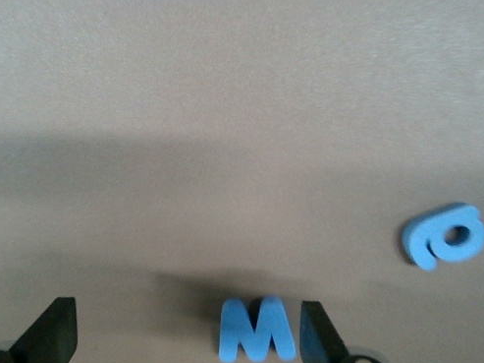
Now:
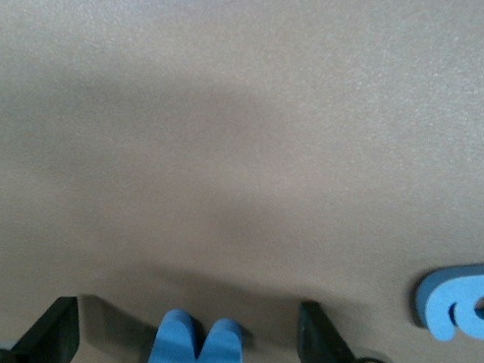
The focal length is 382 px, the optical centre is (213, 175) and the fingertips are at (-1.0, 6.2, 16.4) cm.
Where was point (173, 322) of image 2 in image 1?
[230, 308]
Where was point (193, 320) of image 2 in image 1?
[245, 302]
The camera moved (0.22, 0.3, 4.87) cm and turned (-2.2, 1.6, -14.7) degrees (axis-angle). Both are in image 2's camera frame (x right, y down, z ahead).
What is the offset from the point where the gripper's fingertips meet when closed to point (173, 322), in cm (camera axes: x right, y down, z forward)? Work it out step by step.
Same point in image 1: (230, 308)
Lens distortion: small
Without the rotation = (230, 308) rotated by (2.2, -1.6, 14.7) degrees = (187, 291)
Disparity in y = 291 - 322 = -31 px
Pixels from centre = 291 - 175 = 116 px
Depth = (focal length * move down - pixels from centre * move ahead) / disparity = (382 * 0.3 - 116 * 4.87) / (-31) = (114.6 - 564.92) / (-31) = -450.32 / (-31) = 14.5 cm
Right of the camera = (x - centre x) * depth / focal length = (173 - 213) * 14.5 / 382 = -1.5 cm
Down from the camera = (y - centre y) * depth / focal length = (322 - 175) * 14.5 / 382 = 5.6 cm
Offset = (right, down, depth) - fingertips = (-1.5, 5.6, 14.5) - (-1.0, 6.2, 16.4) = (-0.5, -0.6, -1.9) cm
Would the fingertips close on that exact spot? yes
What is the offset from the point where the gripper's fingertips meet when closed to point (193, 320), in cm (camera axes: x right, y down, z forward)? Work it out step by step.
Same point in image 1: (245, 302)
Lens distortion: small
Without the rotation = (245, 302) rotated by (2.2, -1.6, 14.7) degrees = (203, 289)
Disparity in y = 289 - 320 = -31 px
Pixels from centre = 289 - 175 = 114 px
Depth = (focal length * move down - pixels from centre * move ahead) / disparity = (382 * 0.3 - 114 * 4.87) / (-31) = (114.6 - 555.18) / (-31) = -440.58 / (-31) = 14.2 cm
Right of the camera = (x - centre x) * depth / focal length = (193 - 213) * 14.2 / 382 = -0.7 cm
Down from the camera = (y - centre y) * depth / focal length = (320 - 175) * 14.2 / 382 = 5.4 cm
Offset = (right, down, depth) - fingertips = (-0.7, 5.4, 14.2) - (-1.0, 6.2, 16.4) = (0.3, -0.8, -2.2) cm
Would the fingertips close on that exact spot? maybe
